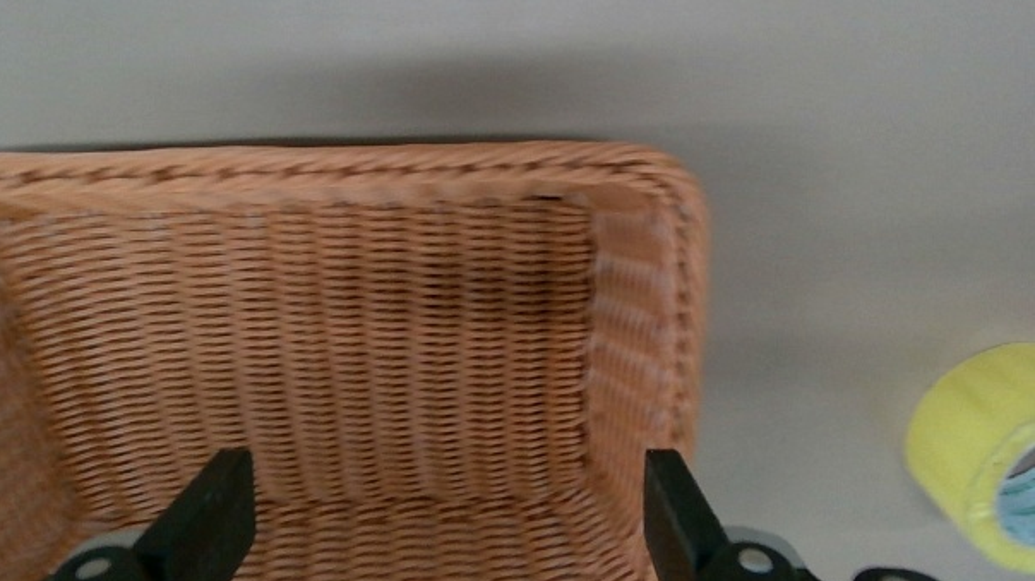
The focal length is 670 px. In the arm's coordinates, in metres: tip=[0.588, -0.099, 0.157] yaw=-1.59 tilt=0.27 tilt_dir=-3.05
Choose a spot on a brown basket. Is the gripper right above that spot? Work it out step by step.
Brown basket: pixel (442, 335)
Going straight down, the gripper lands at: (458, 230)
Error right in the picture ~ -0.010 m
Error up in the picture ~ -0.055 m
Picture right, in the arm's axes = (cos(yaw), sin(yaw)) = (cos(-1.59), sin(-1.59)) = (-0.019, -1.000)
Picture up, in the arm's axes = (-sin(yaw), cos(yaw)) = (1.000, -0.019)
Move = error right * picture right + error up * picture up = -0.010 * (-0.019, -1.000) + (-0.055) * (1.000, -0.019) = (-0.055, 0.011) m
Target = tip + move = (0.588, -0.099) + (-0.055, 0.011) = (0.533, -0.088) m
Length of the move = sqrt((-0.055)**2 + 0.011**2) = 0.056 m
Lined up (within 0.02 m)? 0.056 >= 0.02, so no
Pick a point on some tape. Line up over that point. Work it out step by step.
Tape: pixel (972, 427)
Going straight down, the gripper lands at: (458, 230)
Error right in the picture ~ 0.253 m
Error up in the picture ~ -0.105 m
Picture right, in the arm's axes = (cos(yaw), sin(yaw)) = (cos(-1.59), sin(-1.59)) = (-0.019, -1.000)
Picture up, in the arm's axes = (-sin(yaw), cos(yaw)) = (1.000, -0.019)
Move = error right * picture right + error up * picture up = 0.253 * (-0.019, -1.000) + (-0.105) * (1.000, -0.019) = (-0.110, -0.251) m
Target = tip + move = (0.588, -0.099) + (-0.110, -0.251) = (0.478, -0.350) m
Length of the move = sqrt((-0.110)**2 + (-0.251)**2) = 0.274 m
Lined up already (within 0.02 m)? 0.274 >= 0.02, so no
